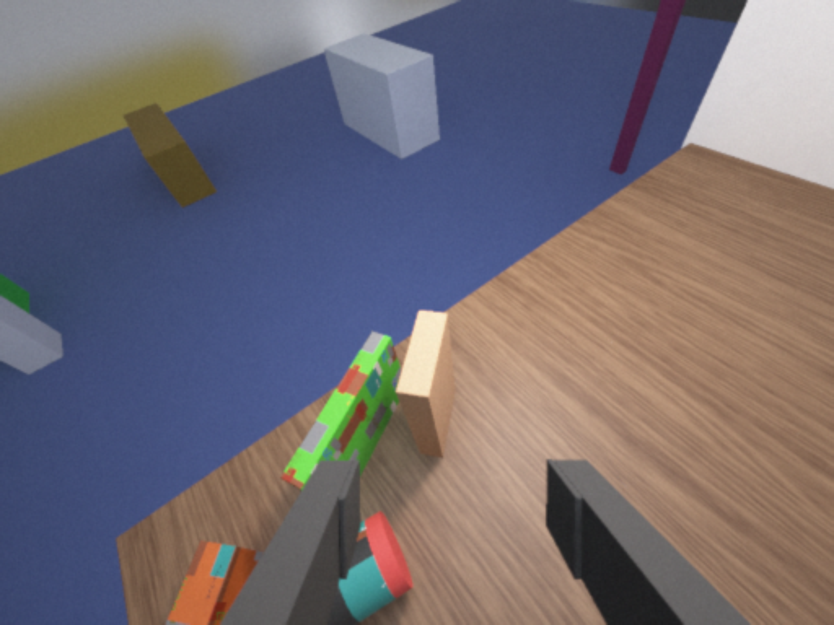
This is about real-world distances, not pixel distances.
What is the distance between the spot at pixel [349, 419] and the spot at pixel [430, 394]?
roughly 10 cm
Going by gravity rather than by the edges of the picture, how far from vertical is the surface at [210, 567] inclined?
roughly 90 deg
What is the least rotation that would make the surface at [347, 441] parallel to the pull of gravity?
roughly 0 deg
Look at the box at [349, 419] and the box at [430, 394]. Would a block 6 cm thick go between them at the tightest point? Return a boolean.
false
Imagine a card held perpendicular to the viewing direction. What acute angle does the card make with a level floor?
roughly 39 deg
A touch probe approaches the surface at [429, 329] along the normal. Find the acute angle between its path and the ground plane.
roughly 90 deg
